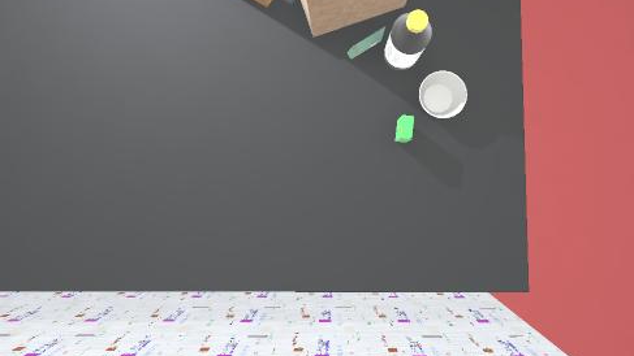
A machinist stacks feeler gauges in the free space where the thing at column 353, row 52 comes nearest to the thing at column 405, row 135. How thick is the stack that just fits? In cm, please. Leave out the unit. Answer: 14.4
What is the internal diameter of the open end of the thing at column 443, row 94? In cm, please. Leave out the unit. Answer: 8.0
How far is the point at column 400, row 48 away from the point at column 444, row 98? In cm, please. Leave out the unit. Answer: 15.3
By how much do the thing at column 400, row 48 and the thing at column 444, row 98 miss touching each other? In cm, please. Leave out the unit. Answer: 3.5
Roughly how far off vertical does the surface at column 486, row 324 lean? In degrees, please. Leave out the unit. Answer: 0
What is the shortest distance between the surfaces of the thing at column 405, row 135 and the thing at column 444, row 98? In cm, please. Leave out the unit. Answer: 2.7
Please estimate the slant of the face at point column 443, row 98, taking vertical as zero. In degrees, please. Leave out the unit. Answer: 90
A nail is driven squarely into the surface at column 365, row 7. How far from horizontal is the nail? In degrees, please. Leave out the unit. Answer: 0
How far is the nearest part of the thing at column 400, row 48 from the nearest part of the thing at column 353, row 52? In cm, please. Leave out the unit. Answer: 1.3
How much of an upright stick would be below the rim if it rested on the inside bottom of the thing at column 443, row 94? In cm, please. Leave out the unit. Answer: 3.6
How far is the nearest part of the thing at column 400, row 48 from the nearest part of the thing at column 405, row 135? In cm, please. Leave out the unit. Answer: 9.4
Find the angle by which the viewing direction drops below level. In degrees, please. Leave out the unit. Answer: 87
